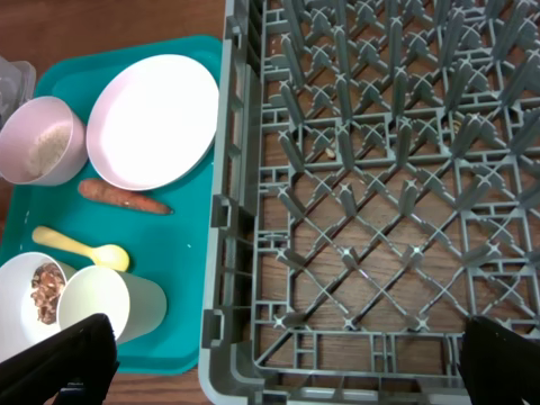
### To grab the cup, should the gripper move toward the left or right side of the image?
left

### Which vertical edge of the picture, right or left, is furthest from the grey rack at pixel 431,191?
left

